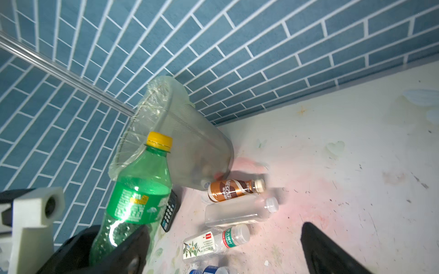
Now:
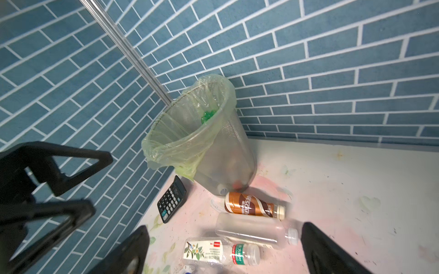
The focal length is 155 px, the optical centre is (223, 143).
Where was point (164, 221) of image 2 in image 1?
[165, 230]
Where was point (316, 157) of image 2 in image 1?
[283, 121]
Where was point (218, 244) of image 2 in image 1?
[209, 235]
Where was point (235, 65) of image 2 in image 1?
[176, 60]
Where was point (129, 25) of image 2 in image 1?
[66, 58]
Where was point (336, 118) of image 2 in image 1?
[289, 76]
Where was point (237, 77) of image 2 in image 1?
[184, 71]
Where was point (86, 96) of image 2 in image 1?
[50, 141]
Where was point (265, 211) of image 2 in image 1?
[245, 189]
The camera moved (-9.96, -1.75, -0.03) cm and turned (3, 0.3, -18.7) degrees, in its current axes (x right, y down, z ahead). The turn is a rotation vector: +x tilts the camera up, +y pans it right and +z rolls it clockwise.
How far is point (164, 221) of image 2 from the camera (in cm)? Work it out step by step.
Match in image 1: (165, 230)
Lens distortion: small, but non-square pixels can throw off triangulation
Estimated depth: about 58.5 cm
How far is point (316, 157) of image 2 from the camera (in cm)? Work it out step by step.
Match in image 1: (283, 121)
Lens distortion: small
Without the rotation = (283, 121) rotated by (-3, -0.3, 18.7) degrees = (284, 149)
Disparity in x = 284 - 316 = -32 px
Pixels from centre = 284 - 223 = 61 px
Depth = (focal length * move right - pixels from centre * move ahead) / disparity = (155 * (-9.96) - 61 * (-0.03)) / (-32) = (-1543.8 - (-1.83)) / (-32) = -1541.97 / (-32) = 48.2 cm
